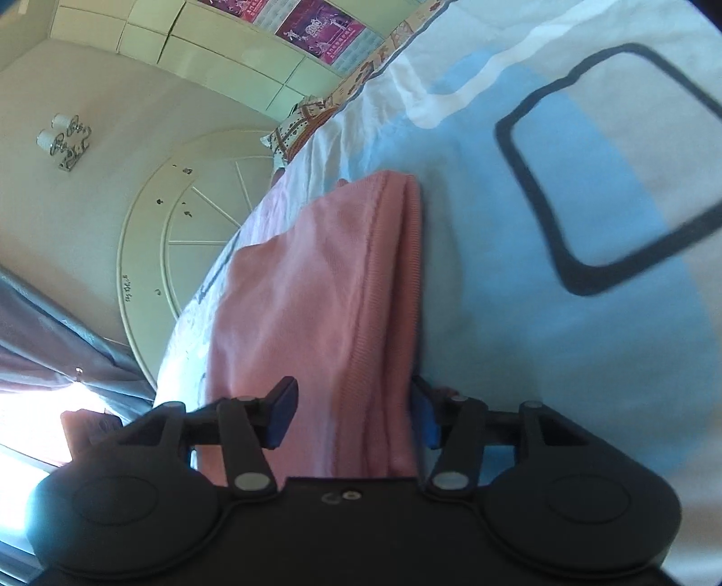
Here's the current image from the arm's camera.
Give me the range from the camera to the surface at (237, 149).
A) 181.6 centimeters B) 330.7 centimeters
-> A) 181.6 centimeters
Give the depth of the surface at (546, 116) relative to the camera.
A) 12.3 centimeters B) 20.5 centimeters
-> A) 12.3 centimeters
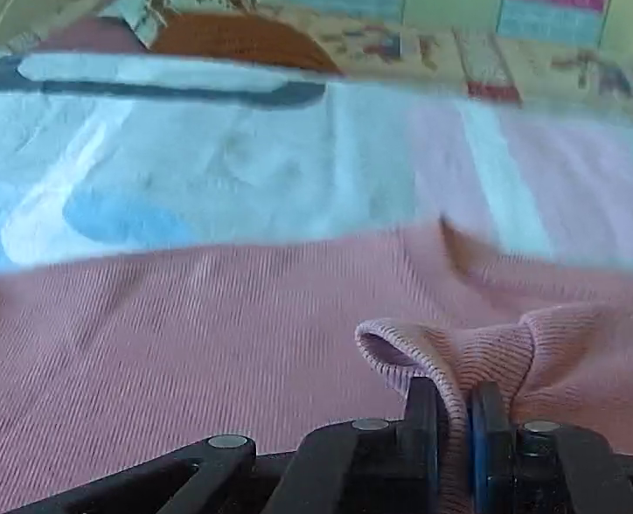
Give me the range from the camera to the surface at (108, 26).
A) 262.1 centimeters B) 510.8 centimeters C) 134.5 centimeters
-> C) 134.5 centimeters
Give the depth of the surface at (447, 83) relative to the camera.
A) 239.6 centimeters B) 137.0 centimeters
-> B) 137.0 centimeters
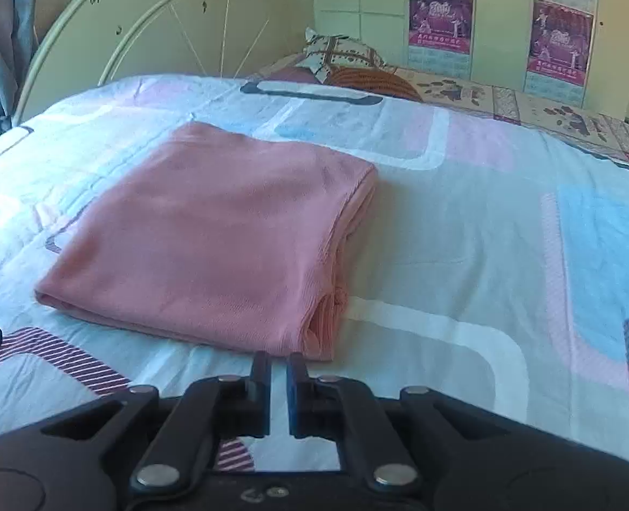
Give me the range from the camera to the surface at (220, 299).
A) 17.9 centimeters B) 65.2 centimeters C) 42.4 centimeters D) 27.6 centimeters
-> D) 27.6 centimeters
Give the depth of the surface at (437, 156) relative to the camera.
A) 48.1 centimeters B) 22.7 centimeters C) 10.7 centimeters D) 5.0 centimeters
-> A) 48.1 centimeters
